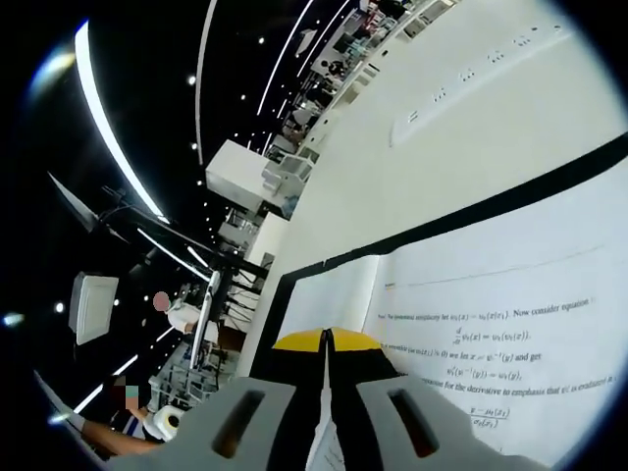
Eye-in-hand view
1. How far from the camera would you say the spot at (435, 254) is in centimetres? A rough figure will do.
8cm from the camera.
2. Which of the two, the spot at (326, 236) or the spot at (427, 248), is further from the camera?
The spot at (326, 236) is further.
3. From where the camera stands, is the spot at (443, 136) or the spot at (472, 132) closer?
Should be the spot at (472, 132).
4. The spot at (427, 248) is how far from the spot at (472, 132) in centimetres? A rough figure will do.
Roughly 9cm in a straight line.
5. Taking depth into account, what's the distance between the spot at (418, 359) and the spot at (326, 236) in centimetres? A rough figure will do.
It comes to 21cm.
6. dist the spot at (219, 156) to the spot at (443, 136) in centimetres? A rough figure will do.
I'd say 491cm.
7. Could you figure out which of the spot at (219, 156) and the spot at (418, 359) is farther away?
It would be the spot at (219, 156).
